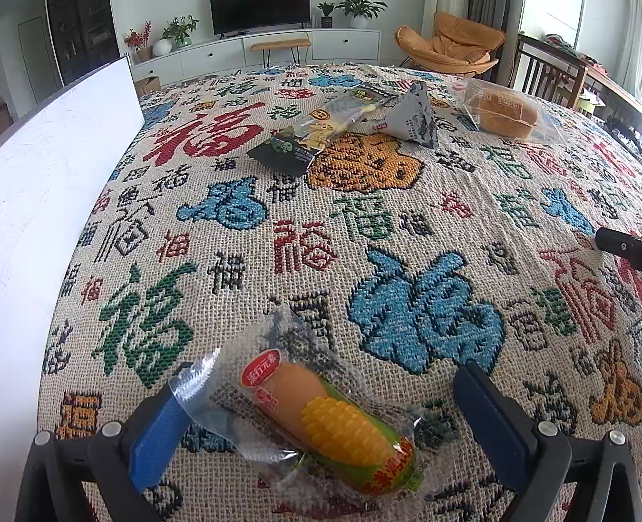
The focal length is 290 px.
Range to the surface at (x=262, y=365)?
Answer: Around 3.9 in.
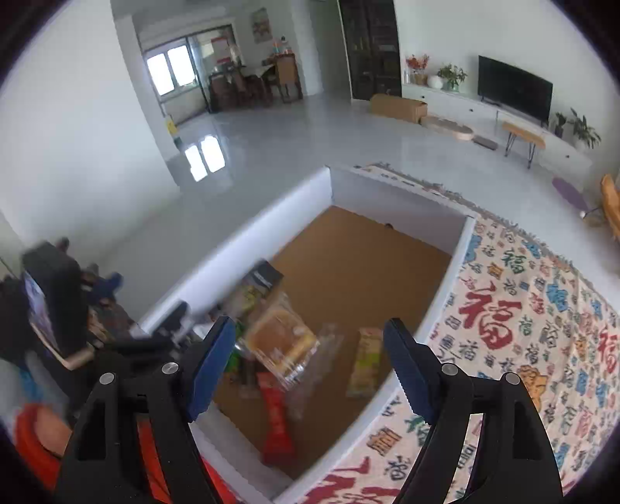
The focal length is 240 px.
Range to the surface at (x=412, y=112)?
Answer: Around 82.7 in.
